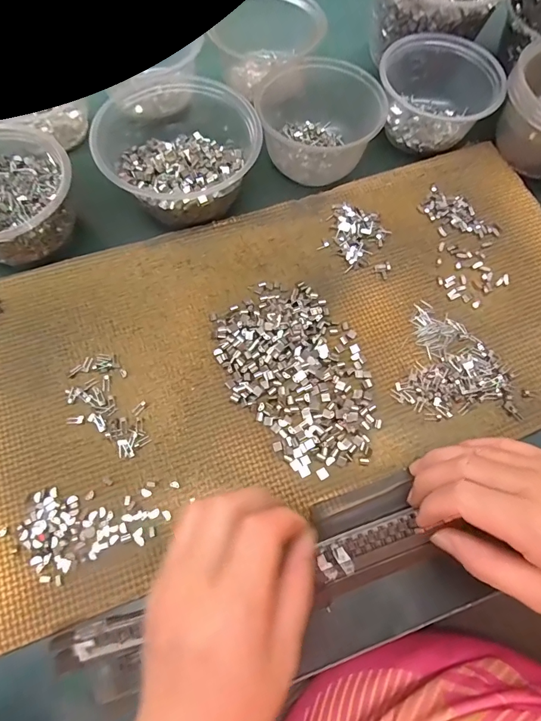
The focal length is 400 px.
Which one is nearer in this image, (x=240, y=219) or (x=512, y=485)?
(x=512, y=485)

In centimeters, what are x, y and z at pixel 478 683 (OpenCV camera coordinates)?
(15.1, 23.4, 28.8)

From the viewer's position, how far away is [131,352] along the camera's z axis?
30.9 cm

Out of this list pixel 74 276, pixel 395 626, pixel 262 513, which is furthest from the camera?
pixel 74 276

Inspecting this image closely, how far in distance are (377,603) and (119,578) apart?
6.66 inches

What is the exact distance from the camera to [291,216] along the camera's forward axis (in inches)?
14.33

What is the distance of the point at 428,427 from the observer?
0.295 m

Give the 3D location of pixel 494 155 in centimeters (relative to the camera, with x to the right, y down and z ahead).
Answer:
(22.5, -20.6, 39.9)

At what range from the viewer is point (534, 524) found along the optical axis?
196 millimetres

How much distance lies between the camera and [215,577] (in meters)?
0.181

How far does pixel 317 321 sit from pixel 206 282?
10.0cm

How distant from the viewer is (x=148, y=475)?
0.276 meters

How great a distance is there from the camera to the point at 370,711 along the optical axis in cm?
29.5

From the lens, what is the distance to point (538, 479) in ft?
0.704

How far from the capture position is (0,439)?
11.07 inches

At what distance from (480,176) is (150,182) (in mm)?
313

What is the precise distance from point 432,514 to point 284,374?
13.5 centimetres

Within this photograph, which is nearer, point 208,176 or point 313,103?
point 208,176

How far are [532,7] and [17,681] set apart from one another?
68.5 centimetres

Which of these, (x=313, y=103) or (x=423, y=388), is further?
(x=313, y=103)

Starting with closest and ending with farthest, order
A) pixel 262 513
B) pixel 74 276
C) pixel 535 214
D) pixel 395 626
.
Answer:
pixel 262 513
pixel 395 626
pixel 74 276
pixel 535 214

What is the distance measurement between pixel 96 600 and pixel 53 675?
4.5 centimetres

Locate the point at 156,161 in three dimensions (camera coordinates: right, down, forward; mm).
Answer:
(-100, -176, 351)
